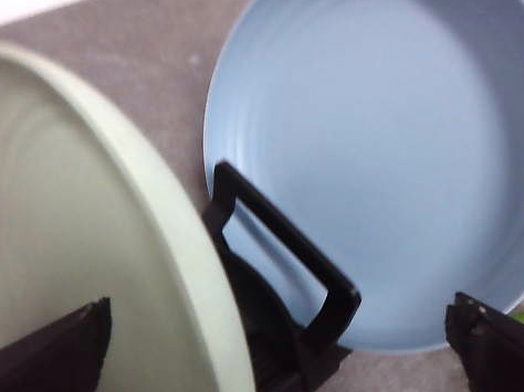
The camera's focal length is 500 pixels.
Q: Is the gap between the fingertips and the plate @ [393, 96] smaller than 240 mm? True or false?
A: true
